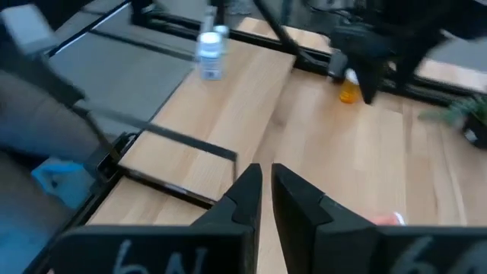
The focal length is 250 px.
If the camera had to face the small orange bottle seen at (351, 87) squarely, which way would it rotate, right or left? Answer: Right
After a 90-degree clockwise rotation of the image, is the white bottle seen at (210, 38) positioned above or below the small orange bottle seen at (351, 87)? Answer: Above
